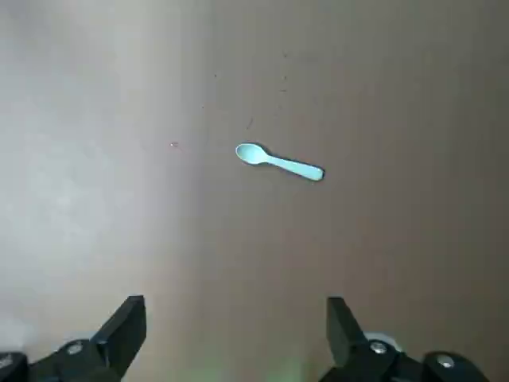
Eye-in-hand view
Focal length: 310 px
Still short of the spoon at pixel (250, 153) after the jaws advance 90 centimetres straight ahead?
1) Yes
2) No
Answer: 2) No
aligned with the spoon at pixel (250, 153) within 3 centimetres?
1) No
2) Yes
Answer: 1) No
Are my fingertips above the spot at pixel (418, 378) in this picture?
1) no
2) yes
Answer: 2) yes
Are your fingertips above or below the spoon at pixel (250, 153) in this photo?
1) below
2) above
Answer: 1) below
